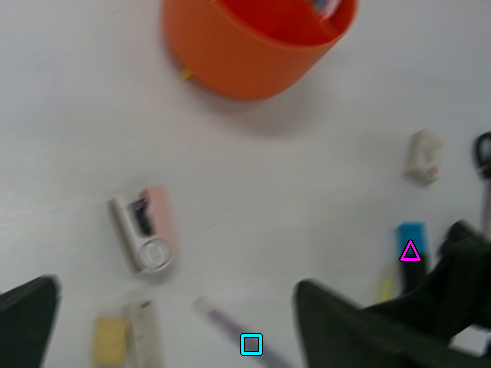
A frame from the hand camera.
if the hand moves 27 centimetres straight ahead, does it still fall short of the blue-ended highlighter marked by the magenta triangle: No
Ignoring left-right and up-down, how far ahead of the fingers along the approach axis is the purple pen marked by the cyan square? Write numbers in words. Five centimetres
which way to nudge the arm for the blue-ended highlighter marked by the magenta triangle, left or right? Right
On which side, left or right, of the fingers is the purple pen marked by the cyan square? Right
